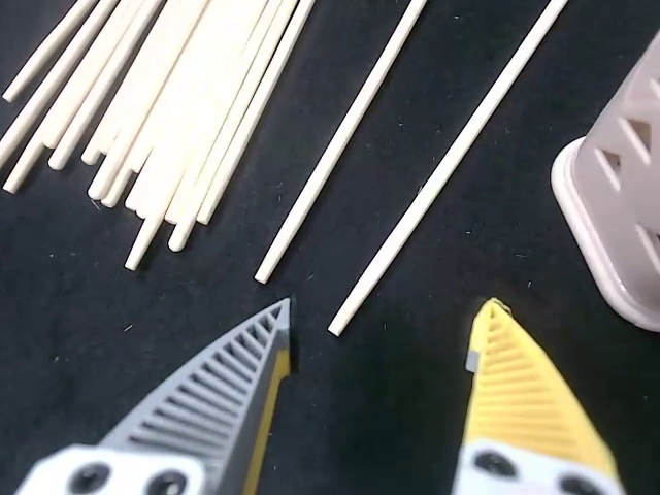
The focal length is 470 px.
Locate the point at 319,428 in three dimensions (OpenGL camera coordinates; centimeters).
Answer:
(0.0, -6.0, -15.0)

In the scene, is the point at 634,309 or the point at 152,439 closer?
the point at 152,439

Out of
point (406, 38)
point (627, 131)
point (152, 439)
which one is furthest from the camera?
point (406, 38)

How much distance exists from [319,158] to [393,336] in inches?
2.87

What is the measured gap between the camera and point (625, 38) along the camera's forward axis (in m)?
0.186

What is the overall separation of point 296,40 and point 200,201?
0.082m

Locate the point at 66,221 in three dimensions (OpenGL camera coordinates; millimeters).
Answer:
(-98, 8, -183)

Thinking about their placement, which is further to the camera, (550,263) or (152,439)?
(550,263)

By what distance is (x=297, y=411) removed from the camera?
152 mm

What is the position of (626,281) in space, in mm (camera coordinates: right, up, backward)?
(96, -12, -146)

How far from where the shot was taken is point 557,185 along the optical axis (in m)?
0.167

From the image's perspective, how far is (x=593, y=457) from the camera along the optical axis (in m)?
0.072

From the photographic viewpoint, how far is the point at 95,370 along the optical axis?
163 millimetres

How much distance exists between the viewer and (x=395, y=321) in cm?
15.8

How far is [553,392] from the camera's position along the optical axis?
0.087 metres

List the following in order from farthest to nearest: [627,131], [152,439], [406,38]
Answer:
[406,38]
[627,131]
[152,439]

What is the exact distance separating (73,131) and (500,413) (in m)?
0.188

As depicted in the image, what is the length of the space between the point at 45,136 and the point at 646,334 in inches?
9.15

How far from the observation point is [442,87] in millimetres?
186

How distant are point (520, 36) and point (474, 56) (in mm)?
21

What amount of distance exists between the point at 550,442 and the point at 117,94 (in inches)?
7.80

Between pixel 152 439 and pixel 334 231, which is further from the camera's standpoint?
pixel 334 231

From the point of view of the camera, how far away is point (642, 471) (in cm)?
13.7
